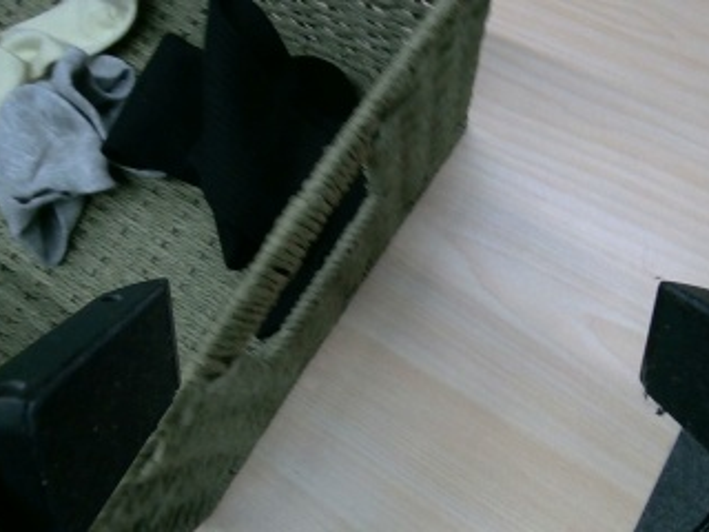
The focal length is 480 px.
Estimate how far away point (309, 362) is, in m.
0.25
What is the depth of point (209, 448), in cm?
18.1
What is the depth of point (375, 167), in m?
0.17
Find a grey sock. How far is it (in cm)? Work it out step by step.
Pixel: (43, 162)
Opposite edges: (3, 107), (114, 184)
Apparent span = √((114 − 3)² + (184 − 107)²) = 135 px
True span ≈ 7.2 cm
Distance from the camera = focal length × true span / apparent span = 480 × 7.2 / 135 = 25.6 cm
